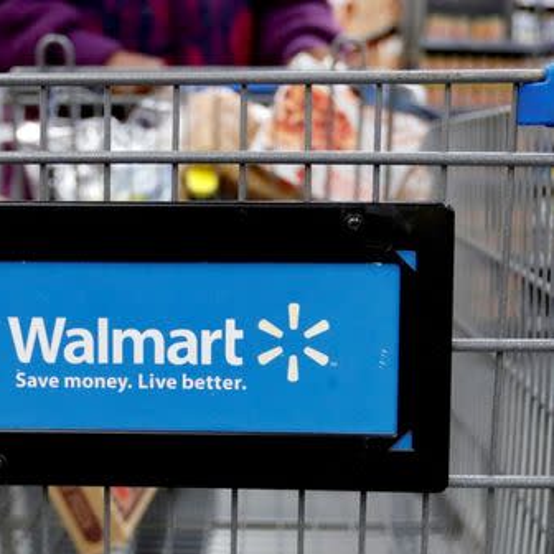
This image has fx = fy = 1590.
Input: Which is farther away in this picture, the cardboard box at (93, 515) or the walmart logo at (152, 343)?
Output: cardboard box
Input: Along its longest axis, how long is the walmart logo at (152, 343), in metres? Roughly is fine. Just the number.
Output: 0.19
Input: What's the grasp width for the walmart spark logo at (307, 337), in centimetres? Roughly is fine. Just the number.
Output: 5
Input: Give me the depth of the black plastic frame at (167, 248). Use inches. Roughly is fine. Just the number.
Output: 37
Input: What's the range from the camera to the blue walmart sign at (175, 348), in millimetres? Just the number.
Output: 945
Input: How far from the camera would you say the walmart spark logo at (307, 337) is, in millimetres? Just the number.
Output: 944
